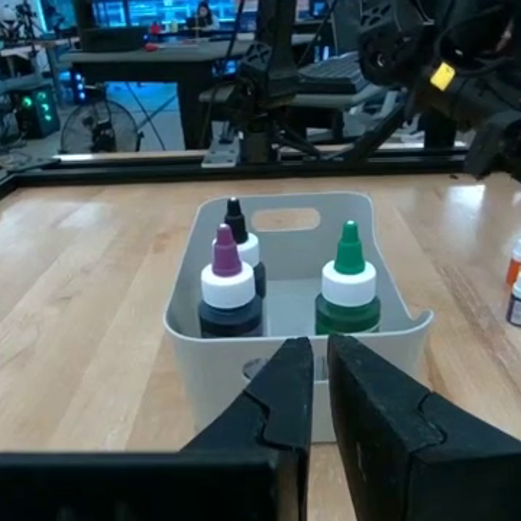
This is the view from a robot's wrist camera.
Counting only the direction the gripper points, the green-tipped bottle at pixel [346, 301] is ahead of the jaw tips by 125 millimetres.
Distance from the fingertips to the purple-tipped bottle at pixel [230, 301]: 133 millimetres.
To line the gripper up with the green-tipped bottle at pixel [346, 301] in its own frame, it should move 28 millimetres to the right and 45 millimetres down.
